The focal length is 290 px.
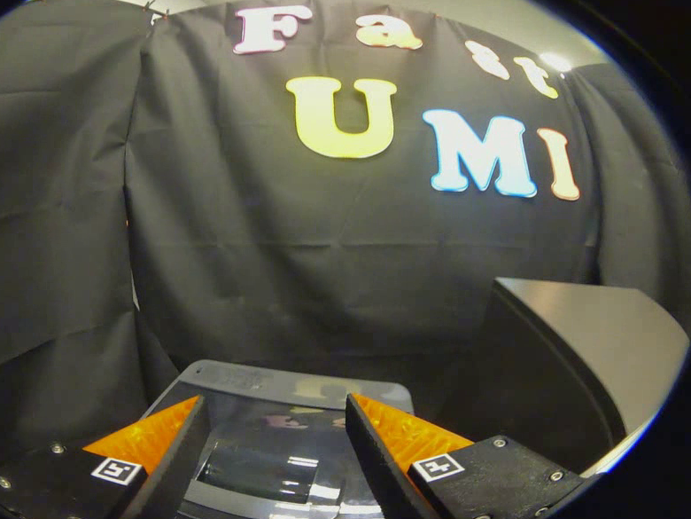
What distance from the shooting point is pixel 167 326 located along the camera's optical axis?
694 millimetres

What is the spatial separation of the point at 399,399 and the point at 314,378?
0.473ft

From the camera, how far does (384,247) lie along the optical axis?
2.693 feet

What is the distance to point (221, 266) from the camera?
2.378 feet

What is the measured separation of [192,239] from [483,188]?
86.7cm

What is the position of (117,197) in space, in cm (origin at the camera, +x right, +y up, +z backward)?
(-56.7, 20.1, -56.0)

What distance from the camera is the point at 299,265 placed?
2.555 ft

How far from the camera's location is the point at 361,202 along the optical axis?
31.53 inches

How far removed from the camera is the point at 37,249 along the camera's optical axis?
0.352 m

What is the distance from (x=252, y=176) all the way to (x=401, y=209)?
426 mm

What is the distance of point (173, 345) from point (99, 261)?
36.7 centimetres

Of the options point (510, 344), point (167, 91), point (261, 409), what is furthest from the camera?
point (167, 91)

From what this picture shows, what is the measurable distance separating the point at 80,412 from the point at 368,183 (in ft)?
3.534

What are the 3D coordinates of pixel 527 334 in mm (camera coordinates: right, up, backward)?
(202, -83, -258)

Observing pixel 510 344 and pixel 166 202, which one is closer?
pixel 510 344

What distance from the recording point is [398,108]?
2.548 feet

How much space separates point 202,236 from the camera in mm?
697

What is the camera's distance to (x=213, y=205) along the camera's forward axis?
2.285 ft

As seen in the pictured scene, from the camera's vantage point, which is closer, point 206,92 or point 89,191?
point 89,191

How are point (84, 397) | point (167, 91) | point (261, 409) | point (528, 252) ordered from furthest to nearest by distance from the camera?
point (528, 252), point (167, 91), point (84, 397), point (261, 409)

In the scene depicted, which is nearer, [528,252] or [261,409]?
[261,409]

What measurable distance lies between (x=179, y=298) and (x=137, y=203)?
31.8 cm

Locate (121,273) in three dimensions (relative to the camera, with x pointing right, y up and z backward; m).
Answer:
(-0.573, -0.032, -0.590)
